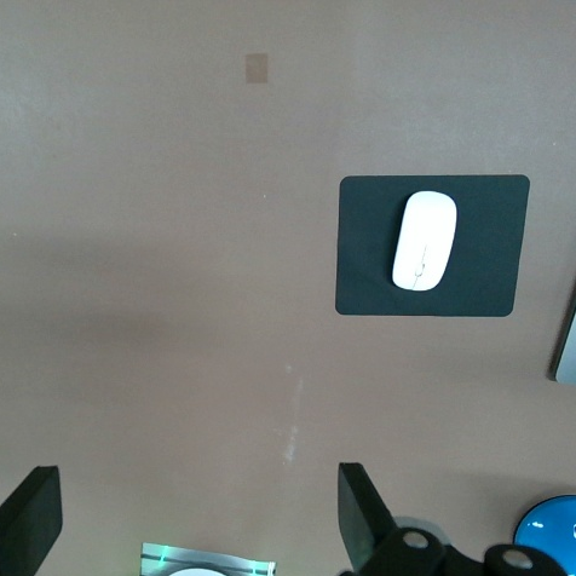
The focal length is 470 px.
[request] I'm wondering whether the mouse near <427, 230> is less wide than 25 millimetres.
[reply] no
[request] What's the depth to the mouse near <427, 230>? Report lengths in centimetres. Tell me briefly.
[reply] From the viewpoint of this photo, the mouse near <427, 230> is 51.8 centimetres away.
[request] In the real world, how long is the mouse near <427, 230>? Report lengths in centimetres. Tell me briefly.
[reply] Along its longest axis, the mouse near <427, 230> measures 11.3 centimetres.
